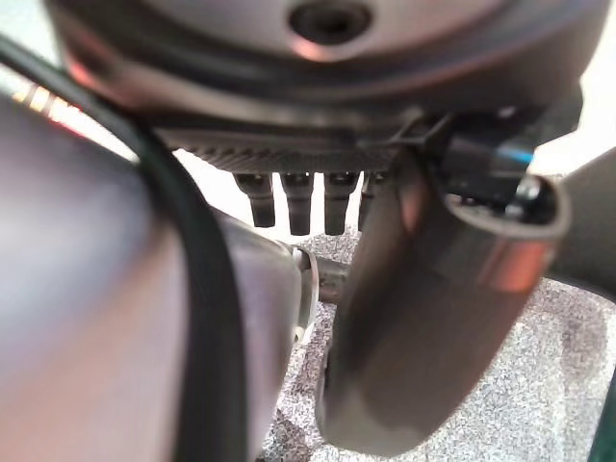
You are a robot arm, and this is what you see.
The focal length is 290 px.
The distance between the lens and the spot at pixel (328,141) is 0.066 meters.
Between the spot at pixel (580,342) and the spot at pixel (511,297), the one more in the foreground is the spot at pixel (511,297).
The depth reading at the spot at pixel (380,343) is 0.075 meters.
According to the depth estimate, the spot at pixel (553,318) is 0.532 meters from the camera.
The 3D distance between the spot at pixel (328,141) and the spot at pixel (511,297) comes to 0.051 meters.
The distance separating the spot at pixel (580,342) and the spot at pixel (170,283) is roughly 0.703 meters.
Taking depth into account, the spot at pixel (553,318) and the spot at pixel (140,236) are 0.669 meters apart.
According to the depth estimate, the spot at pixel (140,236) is 0.064 meters from the camera.
